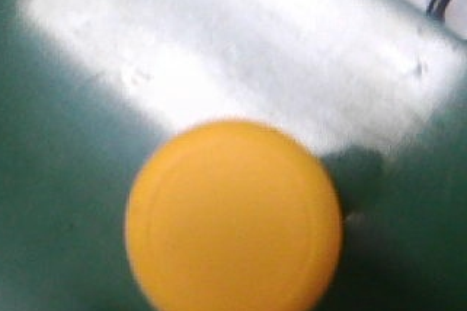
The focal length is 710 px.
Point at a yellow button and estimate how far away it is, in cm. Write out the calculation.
Pixel: (232, 225)
Endpoints: (125, 231), (341, 231)
Size in pixels = 341 - 125 = 216 px
Actual size ~ 3.6 cm
Distance from the camera = focal length * actual size / size in pixels = 710 * 3.6 / 216 = 11.8 cm
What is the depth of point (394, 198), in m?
0.188
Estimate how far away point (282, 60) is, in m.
0.194
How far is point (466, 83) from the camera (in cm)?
18.5
